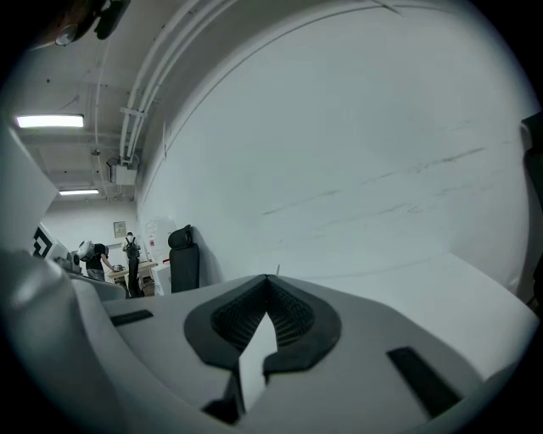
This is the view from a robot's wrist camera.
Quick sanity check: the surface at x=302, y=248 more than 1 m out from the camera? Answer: nope
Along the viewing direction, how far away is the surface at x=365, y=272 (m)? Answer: Somewhere near 0.373 m.
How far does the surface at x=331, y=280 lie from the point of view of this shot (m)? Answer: It's 0.435 m away.
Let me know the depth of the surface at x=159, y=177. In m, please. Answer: It's about 1.484 m away.
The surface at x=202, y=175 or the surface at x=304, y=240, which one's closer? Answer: The surface at x=304, y=240 is nearer the lens.
